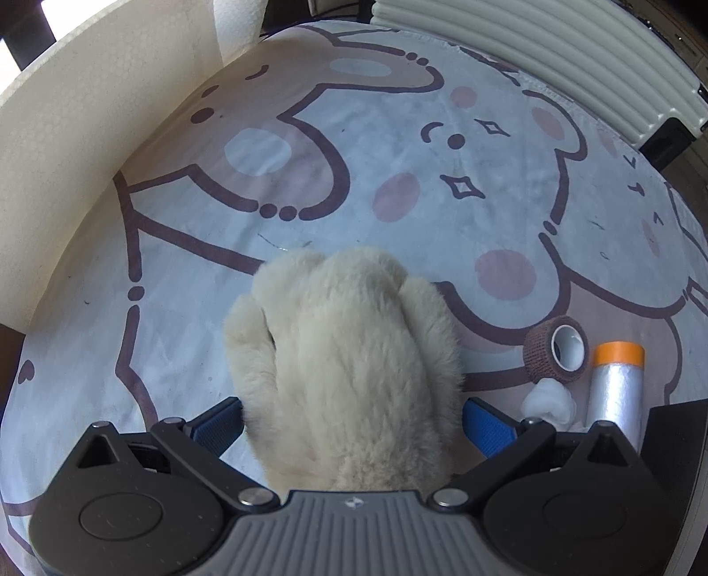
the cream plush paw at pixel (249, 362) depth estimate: 14.1 cm
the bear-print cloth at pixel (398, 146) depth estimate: 24.1 cm
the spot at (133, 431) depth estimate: 17.1 cm
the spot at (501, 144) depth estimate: 25.4 cm
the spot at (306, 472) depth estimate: 11.6 cm
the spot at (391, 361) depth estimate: 12.0 cm
